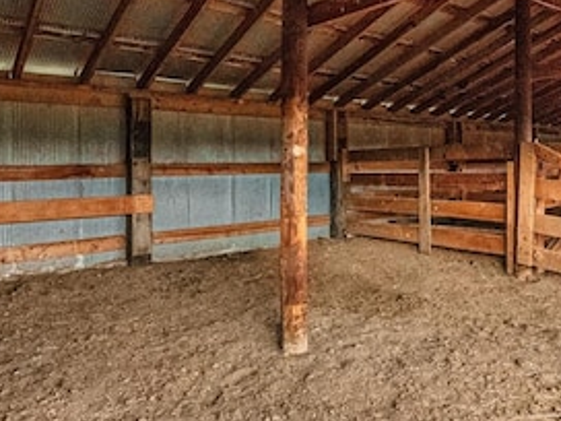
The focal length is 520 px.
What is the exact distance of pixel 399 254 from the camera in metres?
5.72

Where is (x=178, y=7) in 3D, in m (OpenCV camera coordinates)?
(-0.94, -1.94, 5.14)

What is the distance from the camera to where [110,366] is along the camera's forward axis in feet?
10.2

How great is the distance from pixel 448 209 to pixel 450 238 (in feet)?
1.05

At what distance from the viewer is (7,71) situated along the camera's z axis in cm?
548

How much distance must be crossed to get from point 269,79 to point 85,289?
3716 millimetres

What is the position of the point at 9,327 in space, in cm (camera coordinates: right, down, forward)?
(-183, 80, 375)

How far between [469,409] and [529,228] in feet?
9.04

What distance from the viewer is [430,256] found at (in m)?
5.53

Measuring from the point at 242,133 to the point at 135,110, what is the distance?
1.48 m

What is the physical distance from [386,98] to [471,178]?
9.91 ft

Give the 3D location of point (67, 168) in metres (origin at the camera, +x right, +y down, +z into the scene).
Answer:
(-2.20, -0.44, 5.74)

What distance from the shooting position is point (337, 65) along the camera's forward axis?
7.00 metres

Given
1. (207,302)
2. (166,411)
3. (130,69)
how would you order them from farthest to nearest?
(130,69) → (207,302) → (166,411)

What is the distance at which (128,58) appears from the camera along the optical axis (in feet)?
19.1

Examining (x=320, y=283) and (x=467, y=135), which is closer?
(x=320, y=283)

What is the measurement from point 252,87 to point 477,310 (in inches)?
172

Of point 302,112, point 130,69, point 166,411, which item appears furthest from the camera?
point 130,69

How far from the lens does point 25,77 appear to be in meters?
5.55

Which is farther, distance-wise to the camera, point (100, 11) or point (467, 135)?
point (467, 135)

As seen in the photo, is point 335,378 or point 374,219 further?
point 374,219

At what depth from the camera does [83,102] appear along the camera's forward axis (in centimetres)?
577

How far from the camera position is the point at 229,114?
6.79 metres
